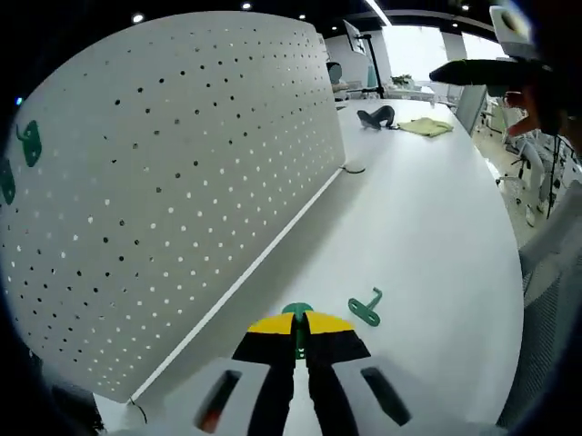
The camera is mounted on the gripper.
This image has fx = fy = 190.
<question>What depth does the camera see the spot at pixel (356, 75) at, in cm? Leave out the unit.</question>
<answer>385.6</answer>
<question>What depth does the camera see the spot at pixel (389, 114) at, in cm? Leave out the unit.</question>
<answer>64.1</answer>
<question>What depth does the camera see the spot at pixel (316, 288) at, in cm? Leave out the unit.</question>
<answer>23.7</answer>
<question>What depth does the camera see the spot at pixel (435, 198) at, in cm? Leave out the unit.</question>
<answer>29.6</answer>
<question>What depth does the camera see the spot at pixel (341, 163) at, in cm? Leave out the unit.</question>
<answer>45.2</answer>
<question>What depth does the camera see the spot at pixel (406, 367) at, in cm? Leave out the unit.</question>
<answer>12.9</answer>
